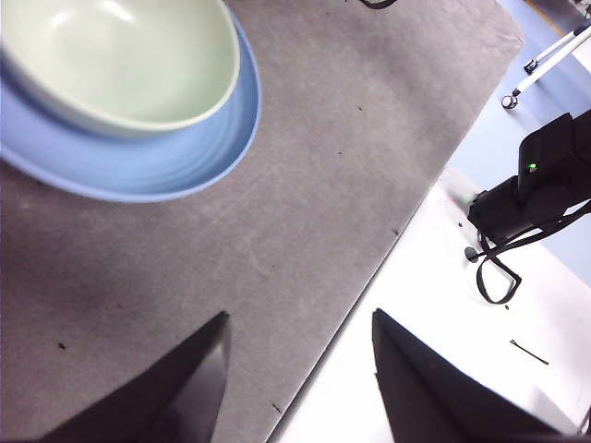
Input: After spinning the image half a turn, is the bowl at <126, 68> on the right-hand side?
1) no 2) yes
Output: 2
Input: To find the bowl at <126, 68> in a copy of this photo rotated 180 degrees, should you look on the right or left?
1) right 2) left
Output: 1
